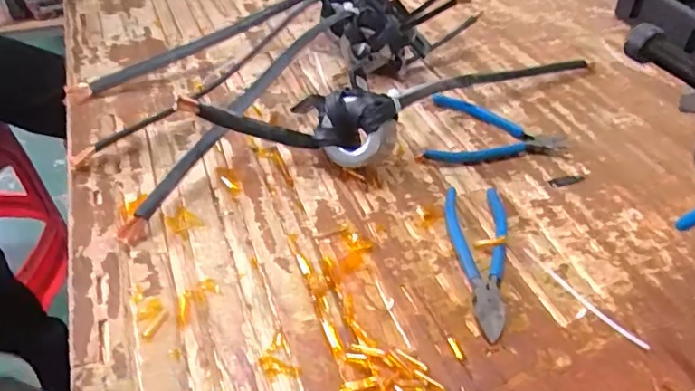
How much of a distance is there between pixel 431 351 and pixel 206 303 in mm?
157

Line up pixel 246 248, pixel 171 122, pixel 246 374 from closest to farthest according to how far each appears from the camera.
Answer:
pixel 246 374 < pixel 246 248 < pixel 171 122

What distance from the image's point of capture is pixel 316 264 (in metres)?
0.41

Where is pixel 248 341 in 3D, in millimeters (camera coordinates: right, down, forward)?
(-65, 96, 351)

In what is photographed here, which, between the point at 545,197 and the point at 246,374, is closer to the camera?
the point at 246,374

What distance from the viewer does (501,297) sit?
38.6 centimetres

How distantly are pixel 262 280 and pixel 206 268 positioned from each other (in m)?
0.04

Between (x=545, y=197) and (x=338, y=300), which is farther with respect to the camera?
(x=545, y=197)

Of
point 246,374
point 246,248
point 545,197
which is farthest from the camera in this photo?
point 545,197

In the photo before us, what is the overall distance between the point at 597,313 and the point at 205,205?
0.32 meters

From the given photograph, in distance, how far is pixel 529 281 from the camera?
0.40 metres

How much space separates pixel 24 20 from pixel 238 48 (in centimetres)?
153.9

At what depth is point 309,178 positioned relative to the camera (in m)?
0.48

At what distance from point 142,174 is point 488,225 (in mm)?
305

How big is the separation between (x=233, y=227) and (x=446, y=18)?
18.88 inches

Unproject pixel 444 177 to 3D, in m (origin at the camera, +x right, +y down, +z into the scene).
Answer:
(0.090, -0.016, 0.493)

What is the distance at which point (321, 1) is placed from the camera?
25.50 inches

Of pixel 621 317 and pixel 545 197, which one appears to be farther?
pixel 545 197

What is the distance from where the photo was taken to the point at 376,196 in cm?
47.0

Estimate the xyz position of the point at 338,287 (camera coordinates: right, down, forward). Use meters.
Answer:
(-0.006, 0.067, 0.391)

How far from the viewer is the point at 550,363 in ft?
1.15

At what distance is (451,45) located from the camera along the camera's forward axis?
69.4 centimetres

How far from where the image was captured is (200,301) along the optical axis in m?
0.37
